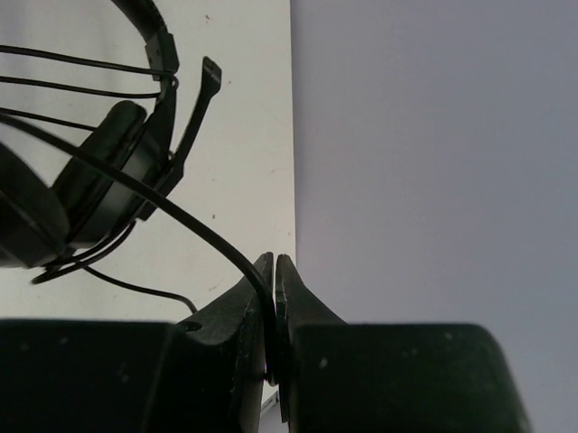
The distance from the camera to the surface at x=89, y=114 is 0.380 m.
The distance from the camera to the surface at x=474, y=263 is 0.553 m.
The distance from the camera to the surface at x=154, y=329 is 0.034 m.
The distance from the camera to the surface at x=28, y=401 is 0.030 m.
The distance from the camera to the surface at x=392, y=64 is 0.575 m.
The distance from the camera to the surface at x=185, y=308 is 0.509 m.
